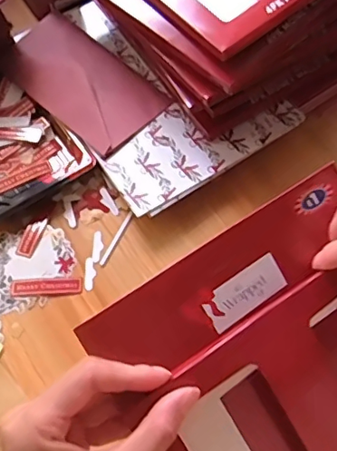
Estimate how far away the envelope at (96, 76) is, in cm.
53.5
